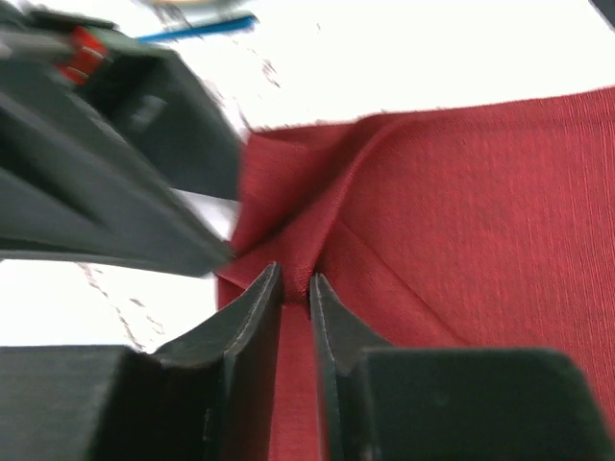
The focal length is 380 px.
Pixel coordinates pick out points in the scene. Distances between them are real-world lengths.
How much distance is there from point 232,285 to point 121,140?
4.43 inches

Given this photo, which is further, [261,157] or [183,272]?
[261,157]

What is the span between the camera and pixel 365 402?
30 mm

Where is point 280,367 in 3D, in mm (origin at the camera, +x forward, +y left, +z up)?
(192, 15, -68)

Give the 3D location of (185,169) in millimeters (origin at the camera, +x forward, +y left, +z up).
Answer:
(186, 62, 33)

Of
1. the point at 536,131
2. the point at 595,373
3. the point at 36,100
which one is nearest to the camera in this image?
the point at 36,100

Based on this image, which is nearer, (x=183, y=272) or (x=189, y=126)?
(x=183, y=272)

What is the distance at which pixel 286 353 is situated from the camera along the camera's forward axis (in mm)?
192

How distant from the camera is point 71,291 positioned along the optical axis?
0.788ft

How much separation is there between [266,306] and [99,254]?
0.059 meters

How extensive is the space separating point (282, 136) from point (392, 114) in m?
0.062

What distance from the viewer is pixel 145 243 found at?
11.5 cm

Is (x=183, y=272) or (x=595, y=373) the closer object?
(x=183, y=272)

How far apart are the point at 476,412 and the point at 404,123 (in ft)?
0.605

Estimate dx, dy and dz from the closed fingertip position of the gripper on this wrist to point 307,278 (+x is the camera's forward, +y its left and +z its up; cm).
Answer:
(4.1, -0.5, -0.3)

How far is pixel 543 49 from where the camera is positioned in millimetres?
189

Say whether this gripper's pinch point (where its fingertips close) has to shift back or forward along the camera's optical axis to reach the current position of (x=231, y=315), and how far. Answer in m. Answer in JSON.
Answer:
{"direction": "back", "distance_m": 0.051}

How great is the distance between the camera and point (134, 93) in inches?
6.94

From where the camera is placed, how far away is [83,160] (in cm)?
10.4

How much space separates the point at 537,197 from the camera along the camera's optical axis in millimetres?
178

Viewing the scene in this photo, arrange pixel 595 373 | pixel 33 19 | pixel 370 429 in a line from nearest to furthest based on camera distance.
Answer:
pixel 370 429 → pixel 33 19 → pixel 595 373

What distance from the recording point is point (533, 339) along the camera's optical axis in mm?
168

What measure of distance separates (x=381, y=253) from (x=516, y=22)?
140 millimetres

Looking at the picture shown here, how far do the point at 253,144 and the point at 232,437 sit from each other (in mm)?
149

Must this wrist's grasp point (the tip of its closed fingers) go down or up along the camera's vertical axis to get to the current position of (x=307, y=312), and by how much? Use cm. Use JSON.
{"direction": "down", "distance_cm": 2.1}

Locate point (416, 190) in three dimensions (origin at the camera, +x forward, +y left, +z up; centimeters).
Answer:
(19.1, -5.4, 2.3)

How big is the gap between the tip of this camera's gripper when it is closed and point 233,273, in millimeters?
60
